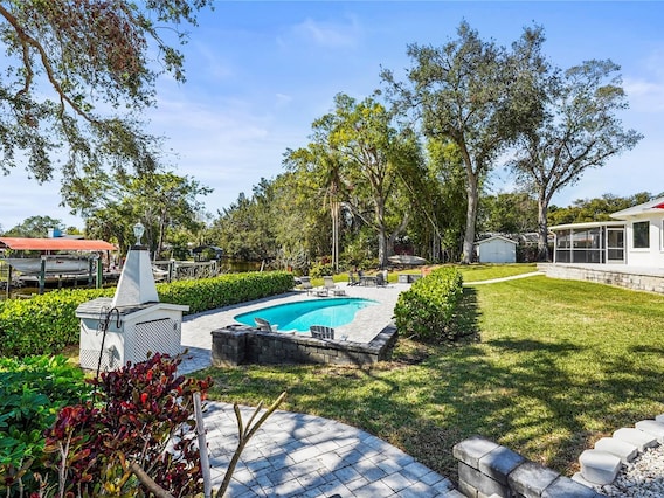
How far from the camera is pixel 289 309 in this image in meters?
14.8

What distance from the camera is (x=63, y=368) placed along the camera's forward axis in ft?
7.49

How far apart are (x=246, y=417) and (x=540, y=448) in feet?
11.2

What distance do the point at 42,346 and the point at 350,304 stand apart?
10.6 m

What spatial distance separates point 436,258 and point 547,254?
28.2 ft

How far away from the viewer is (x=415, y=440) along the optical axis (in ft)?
13.3

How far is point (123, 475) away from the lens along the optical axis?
1.48m

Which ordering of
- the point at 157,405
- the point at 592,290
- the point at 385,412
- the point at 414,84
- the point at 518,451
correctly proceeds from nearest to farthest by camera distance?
the point at 157,405, the point at 518,451, the point at 385,412, the point at 592,290, the point at 414,84

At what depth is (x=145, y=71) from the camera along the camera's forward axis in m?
7.80

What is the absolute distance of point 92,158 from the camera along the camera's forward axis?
9.10 metres

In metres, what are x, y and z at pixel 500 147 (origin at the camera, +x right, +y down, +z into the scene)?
(11.74, -7.02, 25.90)

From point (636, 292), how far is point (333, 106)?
20.9 m

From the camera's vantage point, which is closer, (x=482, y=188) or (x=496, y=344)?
(x=496, y=344)

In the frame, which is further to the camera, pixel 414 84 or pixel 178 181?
pixel 178 181

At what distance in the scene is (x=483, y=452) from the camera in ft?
10.1

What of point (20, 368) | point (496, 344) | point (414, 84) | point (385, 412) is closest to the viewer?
point (20, 368)

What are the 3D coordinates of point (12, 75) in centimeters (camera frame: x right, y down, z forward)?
(-666, -361, 777)

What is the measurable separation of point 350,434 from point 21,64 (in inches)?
379

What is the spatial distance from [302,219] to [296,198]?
5.40 ft

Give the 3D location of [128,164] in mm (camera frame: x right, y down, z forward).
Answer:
(-4967, -2062, 9088)

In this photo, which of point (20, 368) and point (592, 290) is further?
point (592, 290)

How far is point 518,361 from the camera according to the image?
6307 mm

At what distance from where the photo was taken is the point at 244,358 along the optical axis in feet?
24.7
